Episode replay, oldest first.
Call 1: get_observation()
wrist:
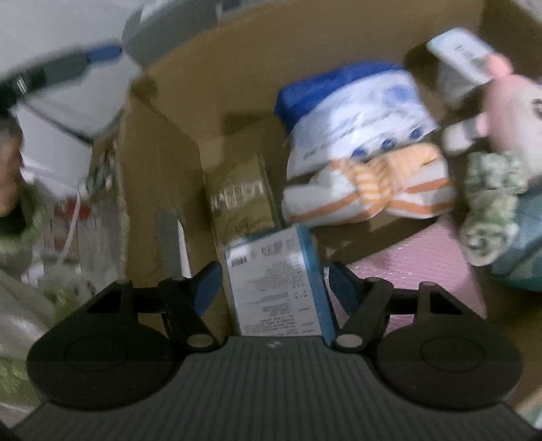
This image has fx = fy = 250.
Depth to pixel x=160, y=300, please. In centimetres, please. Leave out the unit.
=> 7.9
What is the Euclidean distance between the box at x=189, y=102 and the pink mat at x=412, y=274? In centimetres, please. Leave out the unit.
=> 27.1
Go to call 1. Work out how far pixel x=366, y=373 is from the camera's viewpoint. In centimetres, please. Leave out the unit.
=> 4.4
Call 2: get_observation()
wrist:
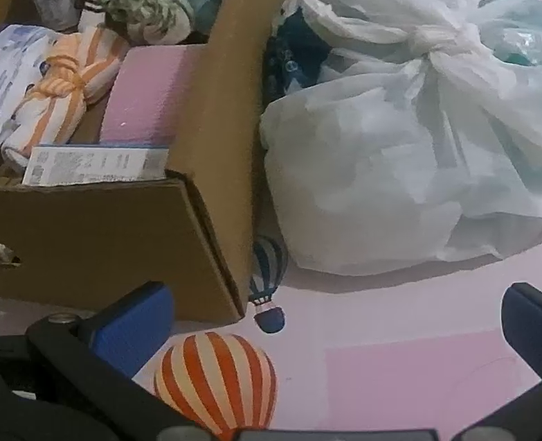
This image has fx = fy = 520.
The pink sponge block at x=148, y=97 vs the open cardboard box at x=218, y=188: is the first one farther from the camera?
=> Yes.
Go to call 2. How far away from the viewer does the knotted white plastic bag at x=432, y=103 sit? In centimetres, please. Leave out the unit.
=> 22.8
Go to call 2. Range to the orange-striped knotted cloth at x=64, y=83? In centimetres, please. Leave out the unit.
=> 35.4
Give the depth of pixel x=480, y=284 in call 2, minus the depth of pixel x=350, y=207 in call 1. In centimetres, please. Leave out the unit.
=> 7.0
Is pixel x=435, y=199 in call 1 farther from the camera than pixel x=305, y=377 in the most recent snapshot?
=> No.
